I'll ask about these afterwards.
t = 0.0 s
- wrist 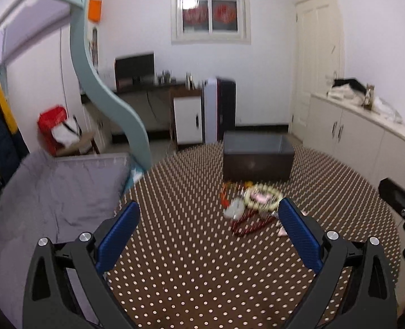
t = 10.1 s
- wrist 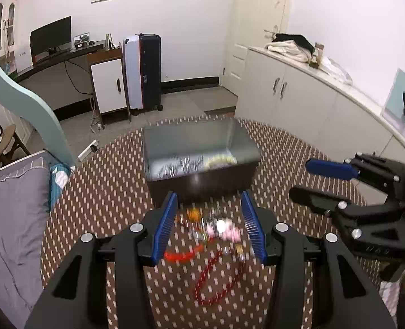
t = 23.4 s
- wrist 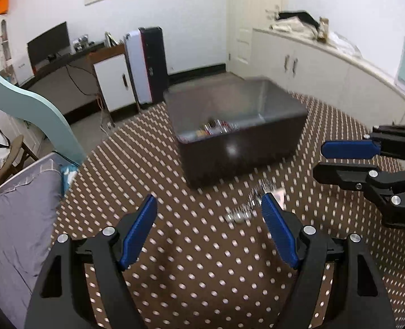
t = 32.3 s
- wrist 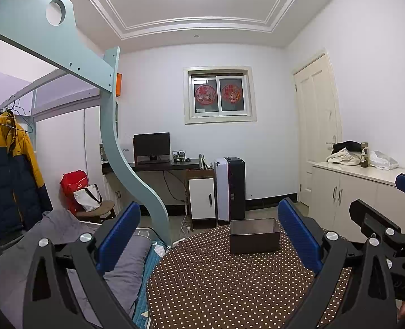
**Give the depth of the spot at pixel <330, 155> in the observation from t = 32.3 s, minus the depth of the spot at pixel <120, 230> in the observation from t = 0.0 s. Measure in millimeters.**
1219

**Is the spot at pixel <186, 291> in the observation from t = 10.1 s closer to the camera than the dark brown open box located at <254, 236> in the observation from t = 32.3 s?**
yes

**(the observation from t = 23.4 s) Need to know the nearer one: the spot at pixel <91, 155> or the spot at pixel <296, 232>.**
spot at pixel <296, 232>

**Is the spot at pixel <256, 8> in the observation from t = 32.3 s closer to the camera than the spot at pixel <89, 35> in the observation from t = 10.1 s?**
no

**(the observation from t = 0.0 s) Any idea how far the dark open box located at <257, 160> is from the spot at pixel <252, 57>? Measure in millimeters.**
2190

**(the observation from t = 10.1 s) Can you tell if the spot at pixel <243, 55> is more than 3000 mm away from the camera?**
no

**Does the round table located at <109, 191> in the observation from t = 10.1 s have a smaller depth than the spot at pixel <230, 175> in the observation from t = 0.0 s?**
yes

